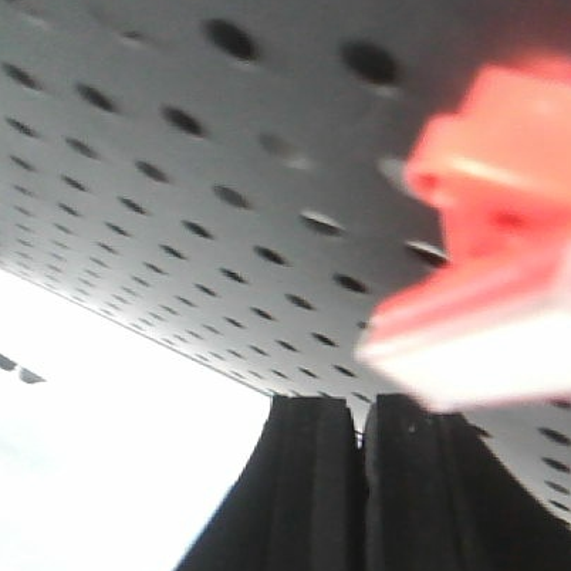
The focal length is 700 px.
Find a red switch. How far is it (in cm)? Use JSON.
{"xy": [550, 303], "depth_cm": 6.3}
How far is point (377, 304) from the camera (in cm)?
14.0
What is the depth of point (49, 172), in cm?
17.2
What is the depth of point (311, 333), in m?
0.175
